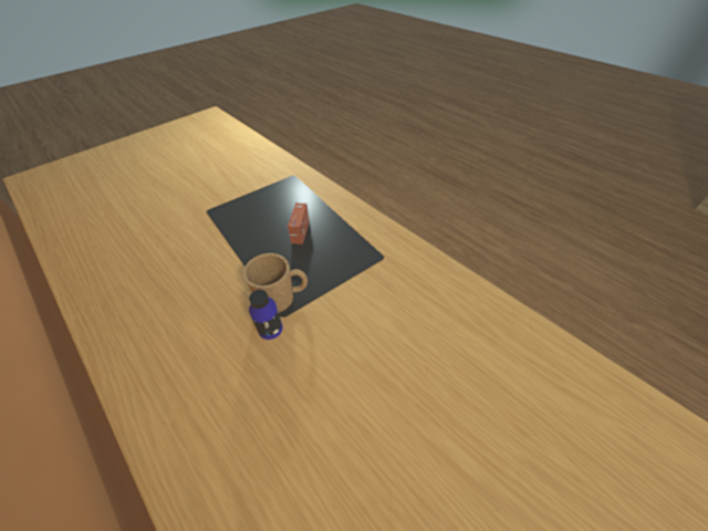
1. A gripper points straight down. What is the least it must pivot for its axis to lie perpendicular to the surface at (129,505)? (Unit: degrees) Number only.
90
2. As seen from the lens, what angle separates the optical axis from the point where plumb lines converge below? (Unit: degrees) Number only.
41
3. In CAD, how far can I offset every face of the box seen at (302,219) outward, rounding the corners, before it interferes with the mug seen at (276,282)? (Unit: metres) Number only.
0.114
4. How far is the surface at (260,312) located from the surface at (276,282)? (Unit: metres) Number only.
0.060
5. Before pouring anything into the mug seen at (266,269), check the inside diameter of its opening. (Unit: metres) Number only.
0.071
